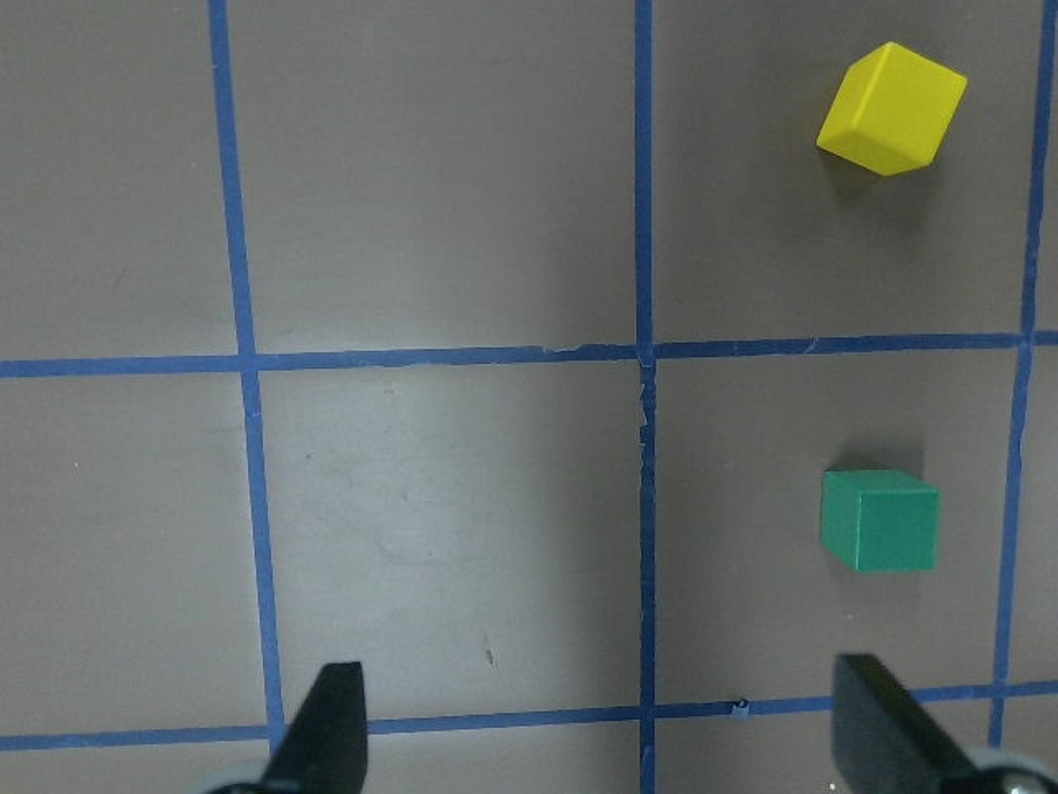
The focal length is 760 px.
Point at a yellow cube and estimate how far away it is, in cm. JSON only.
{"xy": [890, 114], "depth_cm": 41.0}
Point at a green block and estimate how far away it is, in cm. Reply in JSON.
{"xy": [880, 513], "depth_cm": 44.3}
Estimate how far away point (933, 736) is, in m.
0.114
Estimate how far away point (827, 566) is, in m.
0.499
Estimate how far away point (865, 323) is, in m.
0.476
